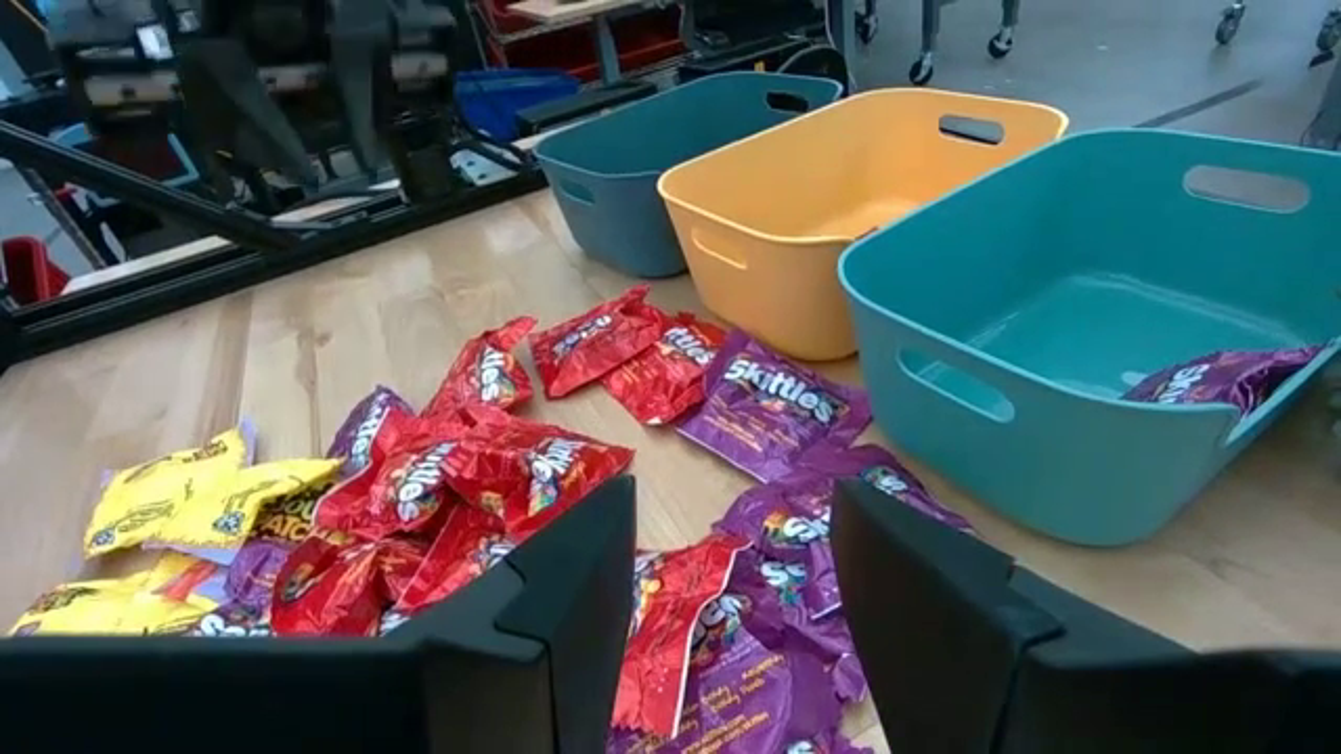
**Find the depth of the red candy packet at column 583, row 346.**
380 mm

**what length is the red candy packet at column 583, row 346**
76 mm

**Please report the distance between the lens and the orange bin.**
439 mm

